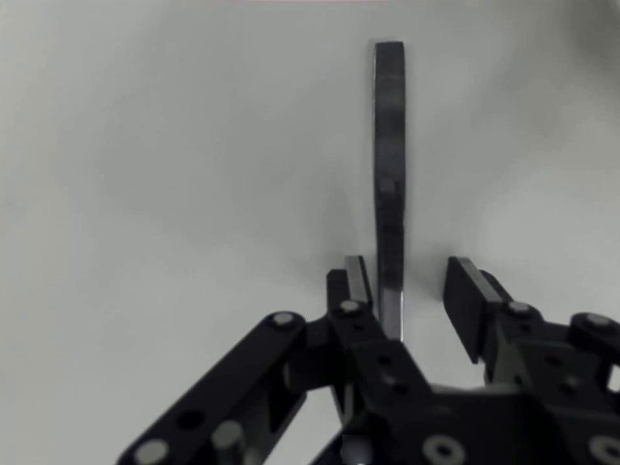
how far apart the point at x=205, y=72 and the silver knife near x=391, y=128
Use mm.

67

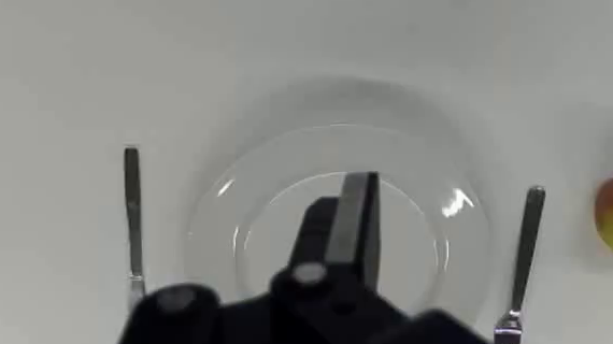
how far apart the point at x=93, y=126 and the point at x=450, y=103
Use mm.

281

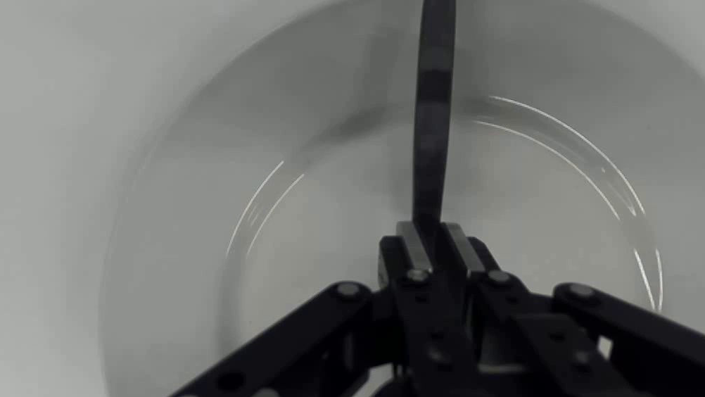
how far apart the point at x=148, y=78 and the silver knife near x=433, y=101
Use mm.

112

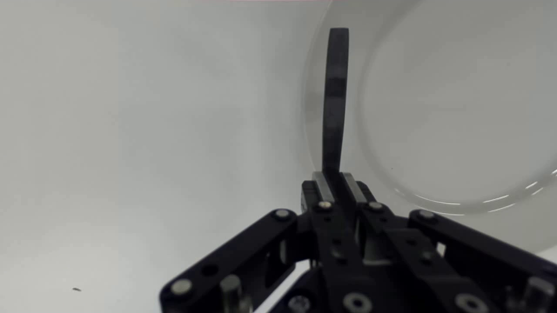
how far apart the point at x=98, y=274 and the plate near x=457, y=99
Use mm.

331

